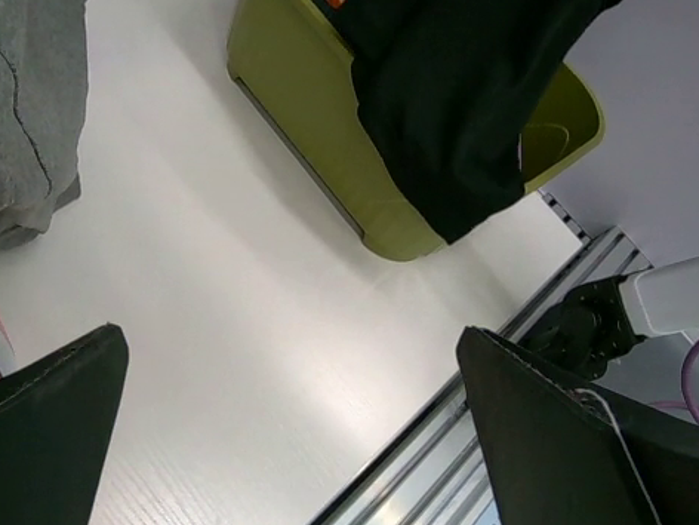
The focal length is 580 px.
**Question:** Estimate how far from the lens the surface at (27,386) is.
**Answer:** That's 9.5 centimetres.

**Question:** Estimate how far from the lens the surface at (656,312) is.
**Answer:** That's 50.3 centimetres.

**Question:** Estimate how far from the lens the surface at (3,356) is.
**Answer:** That's 21.3 centimetres.

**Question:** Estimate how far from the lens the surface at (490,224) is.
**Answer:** That's 73.5 centimetres.

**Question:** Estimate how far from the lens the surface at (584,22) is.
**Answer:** That's 44.0 centimetres.

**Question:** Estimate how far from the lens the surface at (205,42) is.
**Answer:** That's 66.5 centimetres.

